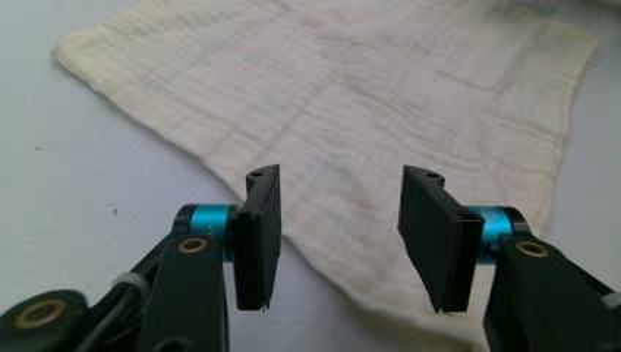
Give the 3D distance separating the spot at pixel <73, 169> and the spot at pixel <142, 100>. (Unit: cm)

Roughly 5.3 cm.

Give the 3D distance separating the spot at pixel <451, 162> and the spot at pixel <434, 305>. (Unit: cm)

Roughly 10.9 cm.

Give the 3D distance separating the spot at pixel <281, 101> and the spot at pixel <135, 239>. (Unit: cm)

Roughly 10.5 cm.

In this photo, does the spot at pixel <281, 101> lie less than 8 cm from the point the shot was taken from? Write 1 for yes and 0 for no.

0

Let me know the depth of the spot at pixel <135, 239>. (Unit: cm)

Roughly 13.1 cm.

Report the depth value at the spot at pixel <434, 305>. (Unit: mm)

Roughly 77 mm.

